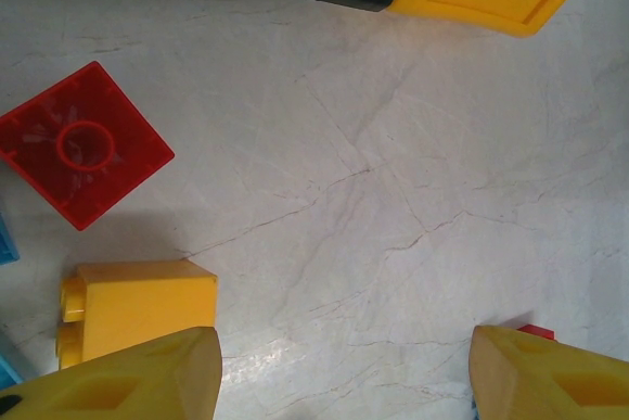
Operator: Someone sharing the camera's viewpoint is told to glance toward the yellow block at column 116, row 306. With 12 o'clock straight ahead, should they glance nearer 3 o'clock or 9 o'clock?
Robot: 9 o'clock
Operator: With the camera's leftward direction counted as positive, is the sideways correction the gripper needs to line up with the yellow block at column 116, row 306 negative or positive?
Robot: positive
